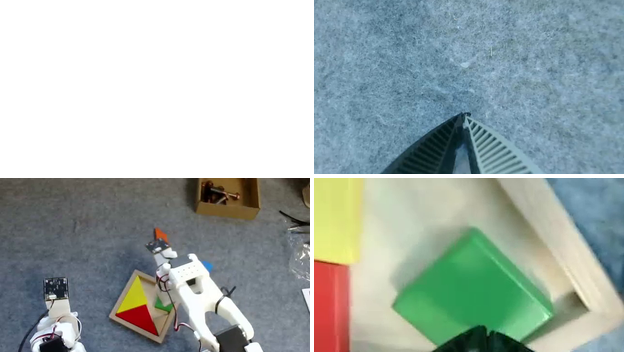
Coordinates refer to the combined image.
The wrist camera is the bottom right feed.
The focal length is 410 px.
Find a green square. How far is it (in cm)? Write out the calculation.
Position in the image: (473, 291)
Edge pixels: (435, 344), (514, 265)
Size in the image = sqrt((514 - 435)^2 + (344 - 265)^2) = 112 px
Real size: about 3.6 cm
Distance = focal length * real size / size in the image = 410 * 3.6 / 112 = 13.2 cm
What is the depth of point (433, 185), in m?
0.116
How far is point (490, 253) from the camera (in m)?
0.117
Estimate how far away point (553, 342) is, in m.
0.130
